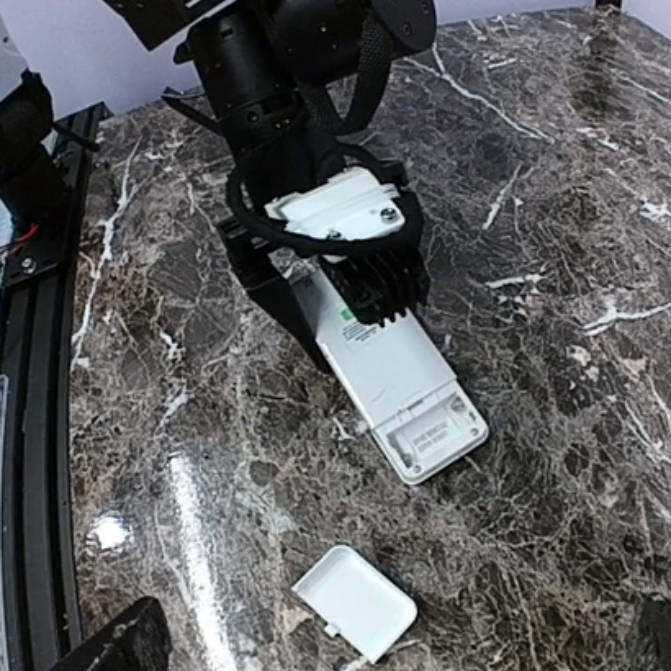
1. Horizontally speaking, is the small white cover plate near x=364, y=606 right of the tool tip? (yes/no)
no
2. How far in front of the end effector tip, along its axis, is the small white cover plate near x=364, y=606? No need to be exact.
roughly 12 cm
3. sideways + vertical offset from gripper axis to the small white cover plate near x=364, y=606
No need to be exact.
2 cm left / 14 cm down
